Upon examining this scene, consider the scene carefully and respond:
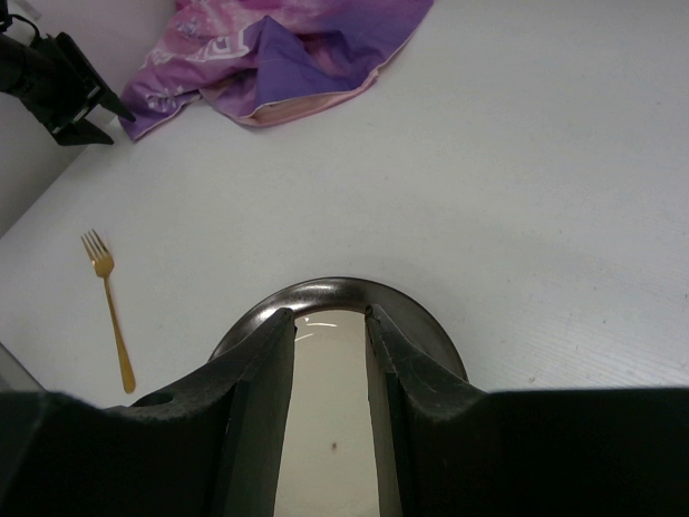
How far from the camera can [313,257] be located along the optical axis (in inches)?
16.63

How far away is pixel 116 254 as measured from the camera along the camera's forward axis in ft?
1.68

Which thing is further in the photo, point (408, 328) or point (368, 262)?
point (368, 262)

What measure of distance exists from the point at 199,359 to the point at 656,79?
0.50 meters

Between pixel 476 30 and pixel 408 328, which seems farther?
pixel 476 30

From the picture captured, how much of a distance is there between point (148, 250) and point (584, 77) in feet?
1.63

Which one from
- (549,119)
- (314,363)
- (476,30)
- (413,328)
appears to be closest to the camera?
(413,328)

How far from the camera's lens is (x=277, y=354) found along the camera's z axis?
4.36 inches

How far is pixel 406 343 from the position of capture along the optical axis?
4.27 inches

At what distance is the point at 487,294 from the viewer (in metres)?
0.35

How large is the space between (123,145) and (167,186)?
13.4 centimetres

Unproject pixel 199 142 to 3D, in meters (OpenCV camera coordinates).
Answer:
(-0.188, -0.150, 0.567)

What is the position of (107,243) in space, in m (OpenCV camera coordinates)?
(-0.284, -0.018, 0.524)

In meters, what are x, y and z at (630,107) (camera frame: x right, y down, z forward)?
(0.265, -0.140, 0.404)

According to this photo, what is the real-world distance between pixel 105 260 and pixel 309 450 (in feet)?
1.10

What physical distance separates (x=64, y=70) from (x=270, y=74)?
231 mm

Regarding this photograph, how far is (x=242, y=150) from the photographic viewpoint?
0.53 meters

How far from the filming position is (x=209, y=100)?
0.58 m

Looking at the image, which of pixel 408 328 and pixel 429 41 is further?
pixel 429 41

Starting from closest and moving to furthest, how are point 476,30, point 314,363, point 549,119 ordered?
point 314,363 → point 549,119 → point 476,30

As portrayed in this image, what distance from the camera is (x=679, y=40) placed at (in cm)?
42.7

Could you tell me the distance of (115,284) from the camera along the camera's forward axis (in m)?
0.49
